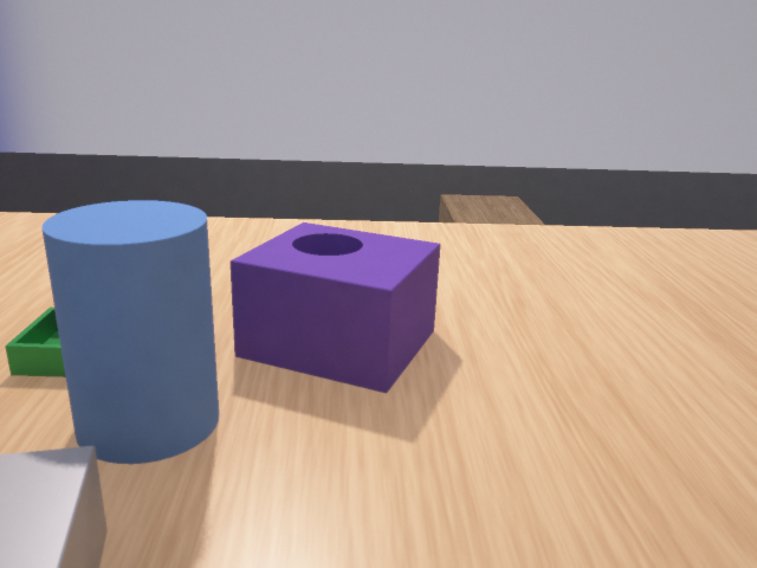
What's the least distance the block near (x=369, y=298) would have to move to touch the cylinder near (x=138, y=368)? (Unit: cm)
3.5
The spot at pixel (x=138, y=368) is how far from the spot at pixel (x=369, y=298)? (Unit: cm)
10.2
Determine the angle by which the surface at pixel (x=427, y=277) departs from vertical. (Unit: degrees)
0
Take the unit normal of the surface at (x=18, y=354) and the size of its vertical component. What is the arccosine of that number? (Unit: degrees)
90
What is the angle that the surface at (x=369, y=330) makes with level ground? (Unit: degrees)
90
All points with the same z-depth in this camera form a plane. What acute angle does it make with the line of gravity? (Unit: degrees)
22
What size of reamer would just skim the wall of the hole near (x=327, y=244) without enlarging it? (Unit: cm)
3.7
